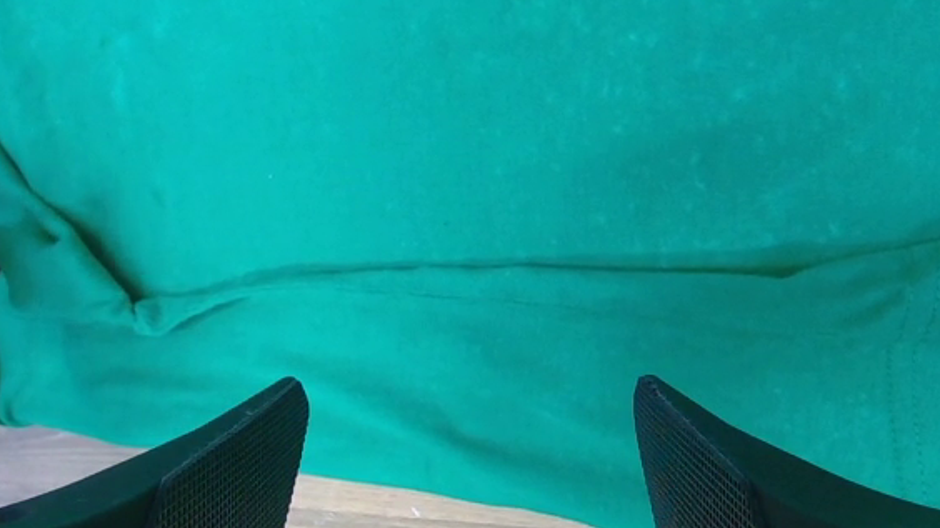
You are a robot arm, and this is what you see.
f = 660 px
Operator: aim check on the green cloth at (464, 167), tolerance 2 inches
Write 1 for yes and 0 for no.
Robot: 1
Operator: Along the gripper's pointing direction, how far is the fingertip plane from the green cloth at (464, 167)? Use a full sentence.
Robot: The fingertips would draw level with the green cloth at (464, 167) after a forward move of 11.4 centimetres.
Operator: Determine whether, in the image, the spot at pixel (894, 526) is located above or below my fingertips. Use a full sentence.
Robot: In the image, the spot at pixel (894, 526) is below the fingertips.
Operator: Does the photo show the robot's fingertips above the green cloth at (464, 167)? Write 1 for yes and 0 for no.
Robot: 0.
